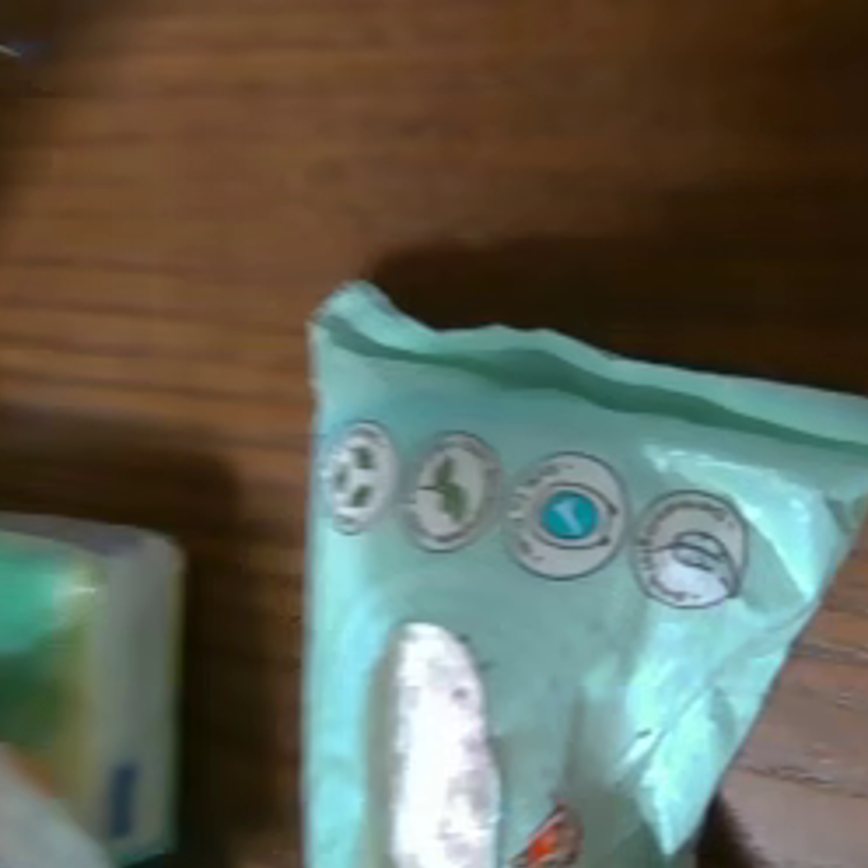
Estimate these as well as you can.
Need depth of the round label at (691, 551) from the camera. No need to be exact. Around 13 centimetres
